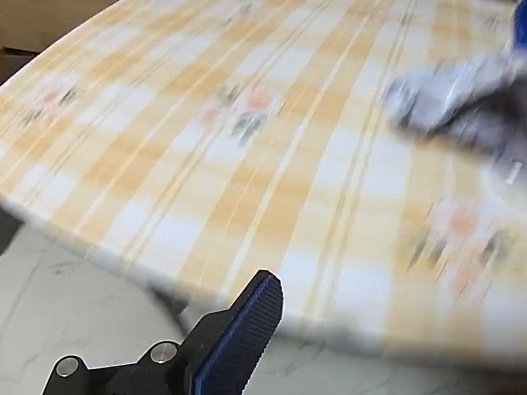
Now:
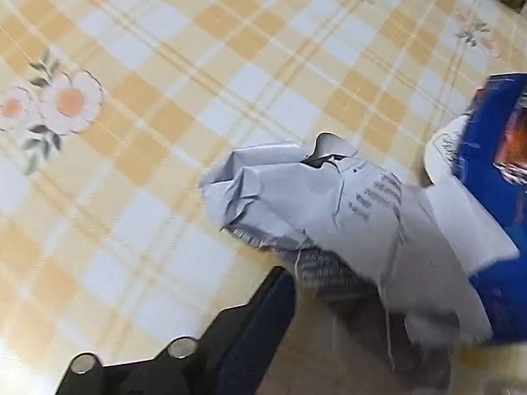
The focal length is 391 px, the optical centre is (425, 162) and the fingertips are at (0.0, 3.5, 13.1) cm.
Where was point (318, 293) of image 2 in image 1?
[473, 144]
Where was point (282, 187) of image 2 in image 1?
[431, 83]
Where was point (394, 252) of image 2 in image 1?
[508, 78]
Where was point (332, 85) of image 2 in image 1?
[423, 59]
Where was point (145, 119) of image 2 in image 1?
[320, 96]
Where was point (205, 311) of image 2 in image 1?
[408, 175]
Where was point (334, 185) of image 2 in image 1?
[458, 68]
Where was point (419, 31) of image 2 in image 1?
[457, 26]
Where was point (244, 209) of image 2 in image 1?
[414, 102]
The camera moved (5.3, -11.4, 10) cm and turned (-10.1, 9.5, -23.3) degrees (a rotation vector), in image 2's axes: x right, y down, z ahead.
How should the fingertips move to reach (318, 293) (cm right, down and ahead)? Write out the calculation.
In image 1: (473, 144)
Lens distortion: noticeable, but triangulation still works here
With the camera's turn undone = (473, 144) rotated by (10.1, -9.5, 23.3) degrees = (427, 84)
Parallax in y = 84 - 293 = -209 px
Pixels from centre = 84 - 162 = -78 px
Depth = (focal length * move down - pixels from centre * move ahead) / parallax = (391 * (-11.4) - (-78) * 10) / (-209) = (-4457.4 - (-780)) / (-209) = -3677.4 / (-209) = 17.6 cm
Right of the camera ~ -5.2 cm
Down from the camera ~ 6.3 cm
From the fingertips = (right, down, depth) - fingertips = (-5.2, 6.3, 17.6) - (0.0, 3.5, 13.1) = (-5.2, 2.8, 4.5) cm
Between the fingers? no
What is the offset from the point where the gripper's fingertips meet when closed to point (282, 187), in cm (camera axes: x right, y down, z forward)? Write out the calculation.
In image 1: (431, 83)
Lens distortion: small
With the camera's turn undone = (431, 83) rotated by (10.1, -9.5, 23.3) degrees = (413, 5)
Parallax in y = 5 - 187 = -182 px
Pixels from centre = 5 - 162 = -157 px
Depth = (focal length * move down - pixels from centre * move ahead) / parallax = (391 * (-11.4) - (-157) * 10) / (-182) = (-4457.4 - (-1570)) / (-182) = -2887.4 / (-182) = 15.9 cm
Right of the camera ~ -6.1 cm
Down from the camera ~ 1.1 cm
From the fingertips = (right, down, depth) - fingertips = (-6.1, 1.1, 15.9) - (0.0, 3.5, 13.1) = (-6.1, -2.4, 2.8) cm
Between the fingers? no
